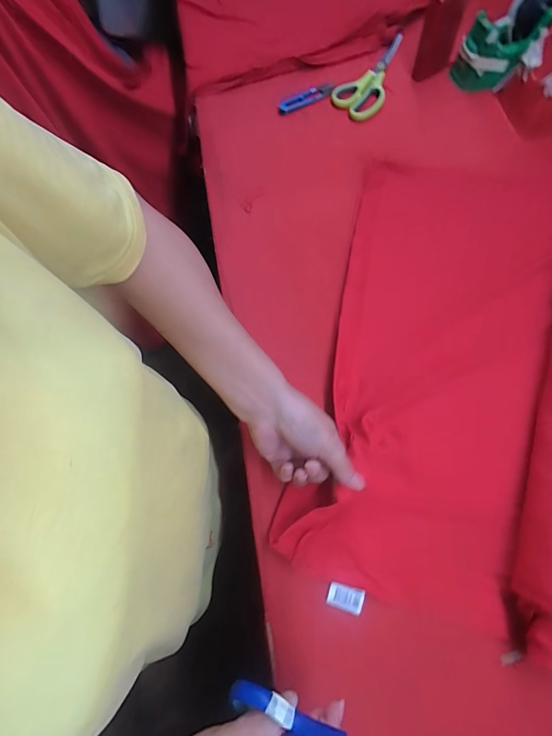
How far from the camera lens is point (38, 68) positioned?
468 millimetres

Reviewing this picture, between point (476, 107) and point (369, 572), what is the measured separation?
63.4 cm

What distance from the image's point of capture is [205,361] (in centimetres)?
31.4

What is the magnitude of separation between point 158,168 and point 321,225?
15.63 inches

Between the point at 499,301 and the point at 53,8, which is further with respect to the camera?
the point at 53,8

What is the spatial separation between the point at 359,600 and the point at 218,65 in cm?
92.4

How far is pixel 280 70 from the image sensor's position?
564 millimetres

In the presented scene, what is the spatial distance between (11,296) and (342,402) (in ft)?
1.03

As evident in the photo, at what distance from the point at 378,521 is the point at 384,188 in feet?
1.35

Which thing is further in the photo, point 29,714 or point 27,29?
point 27,29

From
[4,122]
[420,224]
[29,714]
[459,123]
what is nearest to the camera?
[29,714]

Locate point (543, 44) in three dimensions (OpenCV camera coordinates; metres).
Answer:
(0.324, -0.393, 0.433)

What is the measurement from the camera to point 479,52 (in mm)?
477

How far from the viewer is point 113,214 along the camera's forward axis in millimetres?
257

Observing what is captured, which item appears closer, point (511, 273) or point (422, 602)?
point (422, 602)

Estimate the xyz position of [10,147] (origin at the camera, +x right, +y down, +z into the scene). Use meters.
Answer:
(-0.140, -0.116, 0.188)

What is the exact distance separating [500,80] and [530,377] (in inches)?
16.78

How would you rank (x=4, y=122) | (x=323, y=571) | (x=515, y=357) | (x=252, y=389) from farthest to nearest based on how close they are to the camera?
(x=515, y=357) → (x=323, y=571) → (x=252, y=389) → (x=4, y=122)

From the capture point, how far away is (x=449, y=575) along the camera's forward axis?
1.150ft

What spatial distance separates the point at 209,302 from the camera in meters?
0.32

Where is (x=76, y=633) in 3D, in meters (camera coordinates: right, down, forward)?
(-0.092, 0.122, 0.164)

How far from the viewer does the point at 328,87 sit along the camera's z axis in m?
0.54

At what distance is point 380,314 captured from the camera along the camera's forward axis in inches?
17.09
